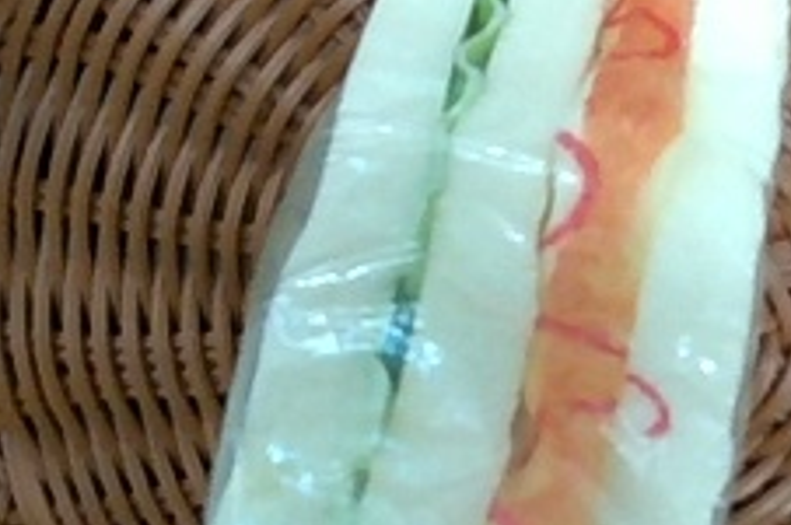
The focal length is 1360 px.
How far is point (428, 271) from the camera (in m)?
0.150
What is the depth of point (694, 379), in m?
0.148
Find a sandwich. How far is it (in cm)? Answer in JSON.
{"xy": [495, 432], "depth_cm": 14.2}
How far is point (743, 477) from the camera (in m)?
0.219
